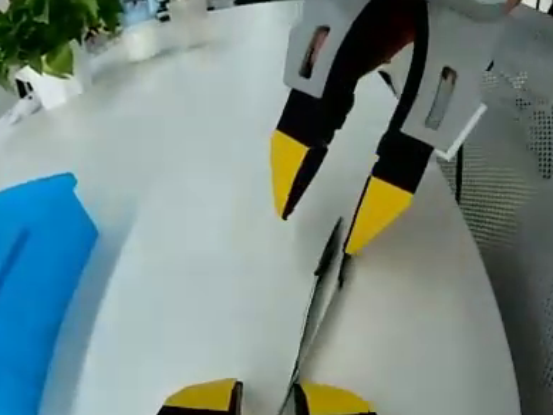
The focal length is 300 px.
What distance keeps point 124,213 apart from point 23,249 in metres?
0.111

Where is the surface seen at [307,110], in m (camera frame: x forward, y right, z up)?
(0.131, 0.014, 0.044)

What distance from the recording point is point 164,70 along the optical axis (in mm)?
486

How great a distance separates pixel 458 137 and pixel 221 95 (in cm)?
30.2

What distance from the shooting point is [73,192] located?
17.2 centimetres

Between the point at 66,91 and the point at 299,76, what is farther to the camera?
the point at 66,91

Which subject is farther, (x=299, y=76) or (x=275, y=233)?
(x=275, y=233)

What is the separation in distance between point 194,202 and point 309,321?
12.0cm

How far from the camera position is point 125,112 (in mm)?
362

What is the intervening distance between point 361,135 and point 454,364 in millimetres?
197

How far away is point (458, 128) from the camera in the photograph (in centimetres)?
10.0

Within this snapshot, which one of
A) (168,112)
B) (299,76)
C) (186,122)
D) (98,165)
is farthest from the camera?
(168,112)

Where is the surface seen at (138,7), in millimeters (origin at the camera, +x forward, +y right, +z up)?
(520, -305, 463)

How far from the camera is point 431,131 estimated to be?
4.20 inches

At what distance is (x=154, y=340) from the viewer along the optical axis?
138 mm

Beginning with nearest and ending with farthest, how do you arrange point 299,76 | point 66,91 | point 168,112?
point 299,76 < point 168,112 < point 66,91

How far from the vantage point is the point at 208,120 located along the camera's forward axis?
302 mm

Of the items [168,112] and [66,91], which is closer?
[168,112]

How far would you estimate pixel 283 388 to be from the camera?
0.117 meters

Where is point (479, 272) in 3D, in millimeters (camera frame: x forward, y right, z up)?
(146, 121, -35)

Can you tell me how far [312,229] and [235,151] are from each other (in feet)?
0.356

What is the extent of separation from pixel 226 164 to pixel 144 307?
13.1 centimetres

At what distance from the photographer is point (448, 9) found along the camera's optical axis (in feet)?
0.265
